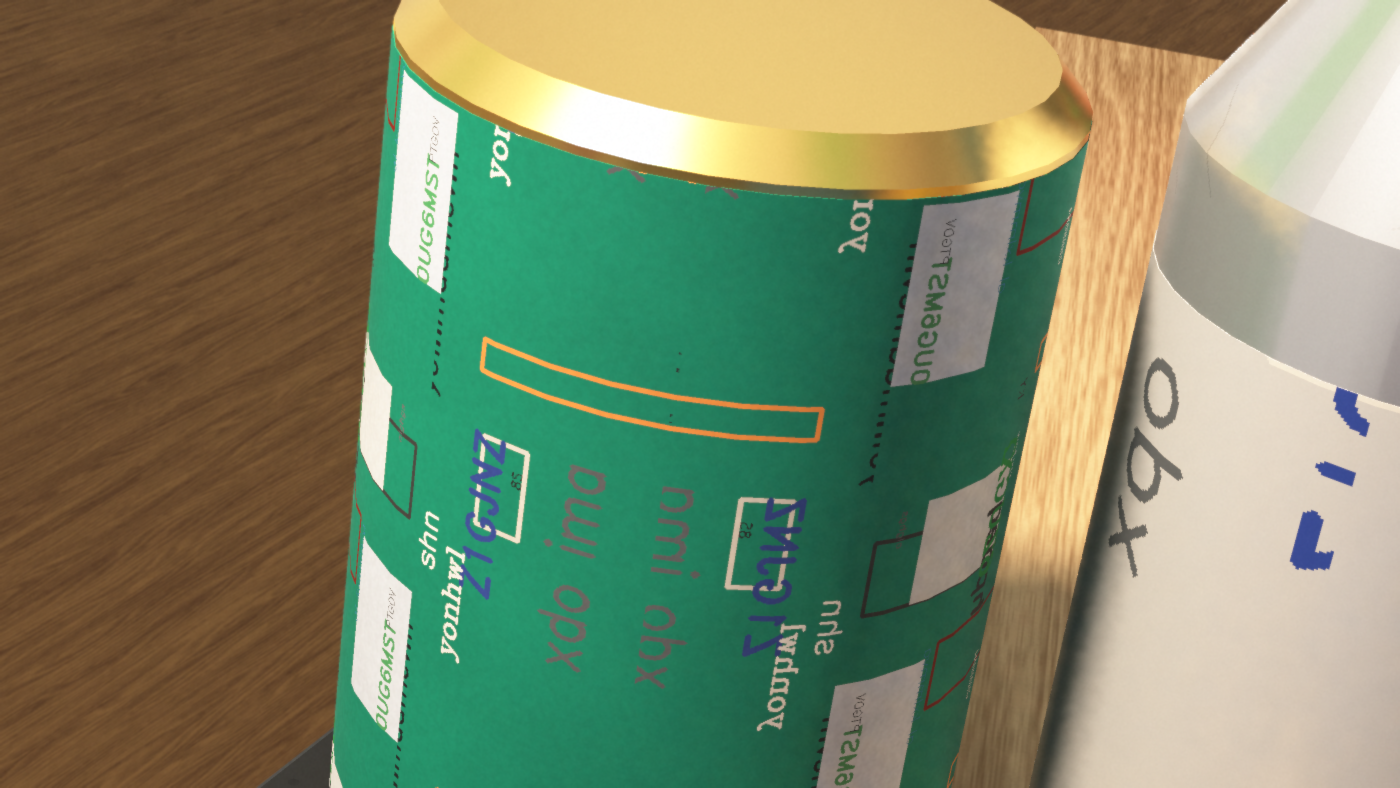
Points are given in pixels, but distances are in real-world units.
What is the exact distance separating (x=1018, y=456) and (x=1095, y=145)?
322 mm

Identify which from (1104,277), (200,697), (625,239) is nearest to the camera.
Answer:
(625,239)

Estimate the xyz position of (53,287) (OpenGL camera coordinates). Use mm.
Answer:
(-592, 98, -2311)

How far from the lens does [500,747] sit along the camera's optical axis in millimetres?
265

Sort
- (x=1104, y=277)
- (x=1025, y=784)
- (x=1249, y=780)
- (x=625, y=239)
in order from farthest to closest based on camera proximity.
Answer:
1. (x=1104, y=277)
2. (x=1025, y=784)
3. (x=1249, y=780)
4. (x=625, y=239)

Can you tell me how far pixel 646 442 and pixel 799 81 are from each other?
0.04m

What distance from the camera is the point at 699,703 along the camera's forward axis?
258 millimetres

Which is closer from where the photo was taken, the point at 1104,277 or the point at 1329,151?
the point at 1329,151

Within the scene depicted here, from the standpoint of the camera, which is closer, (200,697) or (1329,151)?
(1329,151)

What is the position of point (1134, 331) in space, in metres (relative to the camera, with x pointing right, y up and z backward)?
(0.047, 0.007, -0.275)

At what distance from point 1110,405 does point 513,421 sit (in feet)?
0.74

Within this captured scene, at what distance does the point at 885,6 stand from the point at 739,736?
8.1cm

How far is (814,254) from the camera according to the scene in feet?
0.78

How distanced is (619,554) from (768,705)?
2.4 cm

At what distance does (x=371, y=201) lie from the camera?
2.60 metres

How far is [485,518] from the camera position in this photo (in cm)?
25.6

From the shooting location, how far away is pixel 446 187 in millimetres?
248

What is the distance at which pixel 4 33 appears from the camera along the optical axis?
2.90 meters

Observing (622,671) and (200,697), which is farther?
(200,697)

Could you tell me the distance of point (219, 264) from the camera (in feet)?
7.89

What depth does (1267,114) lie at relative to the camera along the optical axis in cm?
25.0

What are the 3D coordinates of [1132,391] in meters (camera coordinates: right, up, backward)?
(0.047, 0.000, -0.272)

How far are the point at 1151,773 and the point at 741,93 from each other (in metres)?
0.09
